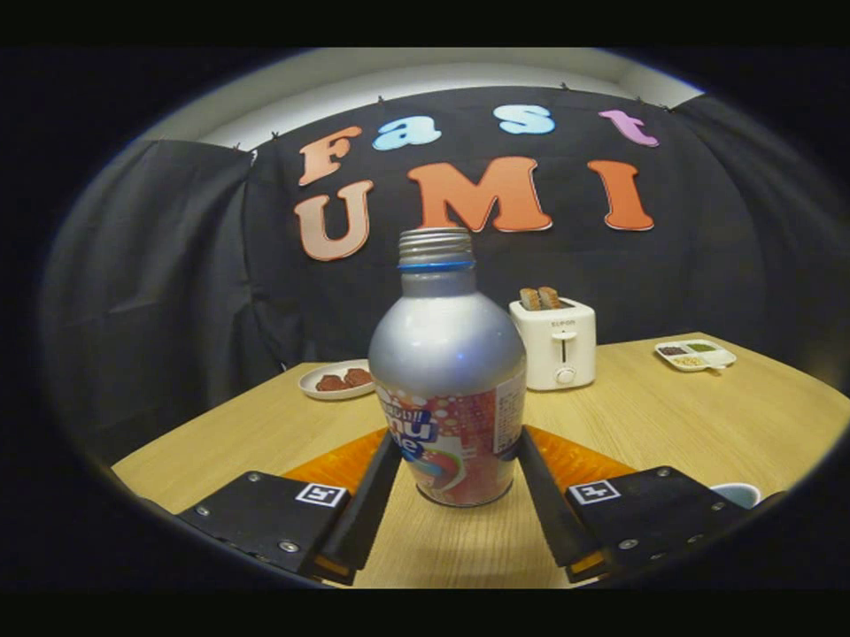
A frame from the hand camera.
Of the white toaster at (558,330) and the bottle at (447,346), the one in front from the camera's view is the bottle.
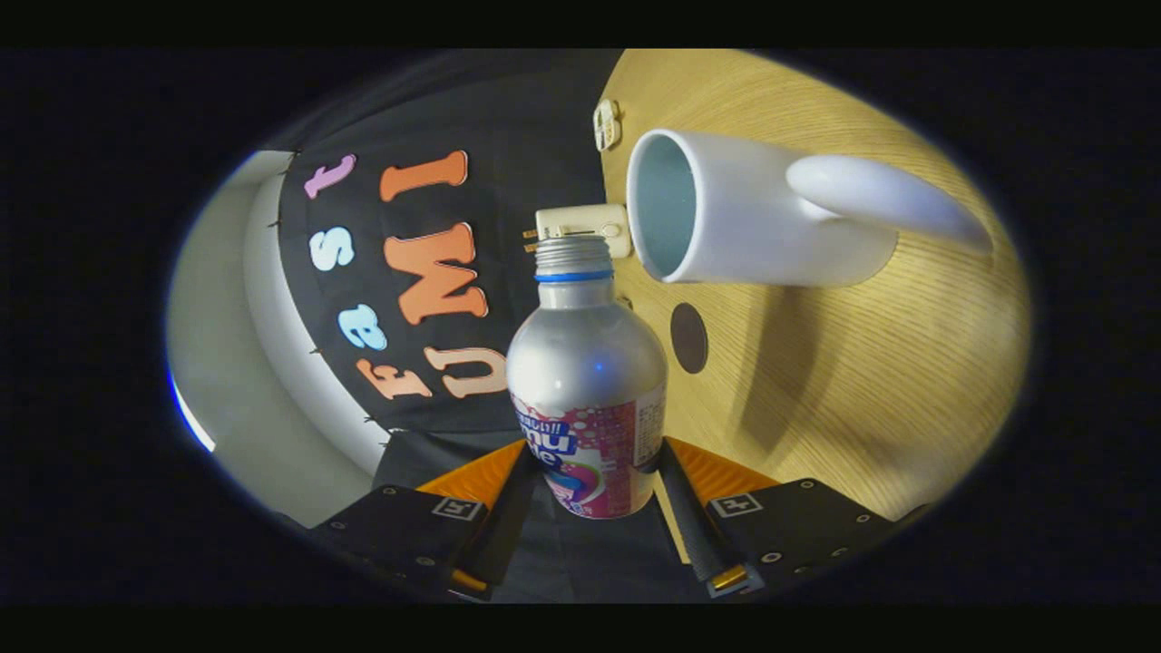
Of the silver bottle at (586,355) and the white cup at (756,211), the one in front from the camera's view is the white cup.
